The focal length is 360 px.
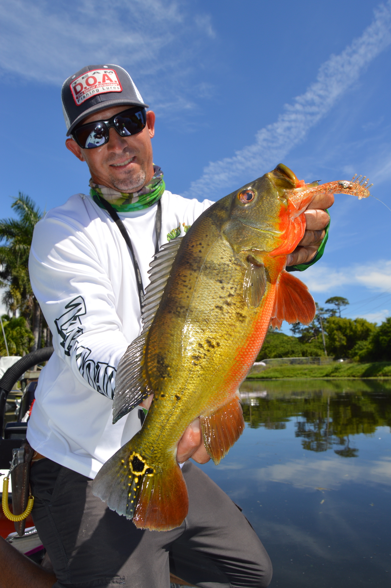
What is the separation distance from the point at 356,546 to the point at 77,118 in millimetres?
4407

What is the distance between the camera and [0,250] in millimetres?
33469

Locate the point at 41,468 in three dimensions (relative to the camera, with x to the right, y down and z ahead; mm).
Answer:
(-899, 1021, 2107)

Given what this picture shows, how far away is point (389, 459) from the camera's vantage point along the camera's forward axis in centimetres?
559

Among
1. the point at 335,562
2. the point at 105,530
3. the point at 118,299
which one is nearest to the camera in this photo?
the point at 105,530

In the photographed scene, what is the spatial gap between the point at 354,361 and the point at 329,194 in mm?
41906

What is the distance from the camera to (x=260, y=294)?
1.45m

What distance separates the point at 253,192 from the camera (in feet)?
5.21

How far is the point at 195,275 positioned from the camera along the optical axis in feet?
4.79

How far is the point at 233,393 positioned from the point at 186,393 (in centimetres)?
20

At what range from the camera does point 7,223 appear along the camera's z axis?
3133 cm

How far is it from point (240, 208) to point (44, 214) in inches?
57.7

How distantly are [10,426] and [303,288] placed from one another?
3.11 meters

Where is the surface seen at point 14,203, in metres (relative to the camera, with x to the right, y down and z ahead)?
(-15.32, -7.71, 30.55)

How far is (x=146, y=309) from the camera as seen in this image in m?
1.60

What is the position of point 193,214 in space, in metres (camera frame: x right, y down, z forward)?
(-0.02, -0.61, 2.77)

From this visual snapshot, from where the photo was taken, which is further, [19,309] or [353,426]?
[19,309]

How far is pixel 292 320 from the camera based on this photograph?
164 cm

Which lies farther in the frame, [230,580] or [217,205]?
[230,580]

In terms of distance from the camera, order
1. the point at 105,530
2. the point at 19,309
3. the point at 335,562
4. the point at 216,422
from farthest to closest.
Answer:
the point at 19,309, the point at 335,562, the point at 105,530, the point at 216,422

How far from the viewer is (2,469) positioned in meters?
2.59

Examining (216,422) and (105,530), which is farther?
(105,530)

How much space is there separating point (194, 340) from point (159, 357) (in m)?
0.16
